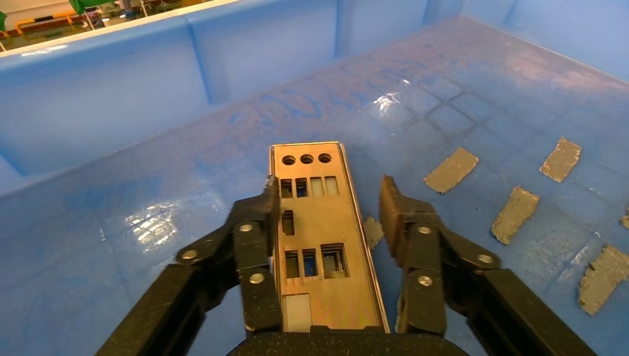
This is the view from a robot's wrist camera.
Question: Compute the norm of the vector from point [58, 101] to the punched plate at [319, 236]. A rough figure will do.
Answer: 6 inches

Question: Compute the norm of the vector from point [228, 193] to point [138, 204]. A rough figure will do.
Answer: 2 inches

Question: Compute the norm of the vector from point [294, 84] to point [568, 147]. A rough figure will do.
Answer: 8 inches

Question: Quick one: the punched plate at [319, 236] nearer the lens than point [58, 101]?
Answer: yes

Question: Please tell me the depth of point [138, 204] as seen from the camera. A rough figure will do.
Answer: 7 inches

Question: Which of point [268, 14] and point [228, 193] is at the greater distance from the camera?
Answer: point [268, 14]

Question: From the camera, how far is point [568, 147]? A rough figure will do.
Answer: 8 inches

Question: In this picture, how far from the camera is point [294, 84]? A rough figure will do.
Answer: 10 inches

